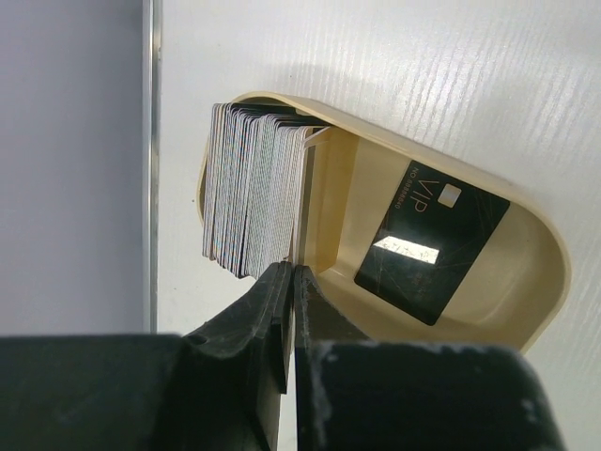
Q: how far are the fingertips from the black card?
a) 18 centimeters
b) 9 centimeters
c) 35 centimeters
d) 69 centimeters
b

How far apart are the fingertips and the beige tray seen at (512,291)?
a) 12 centimeters
b) 6 centimeters
a

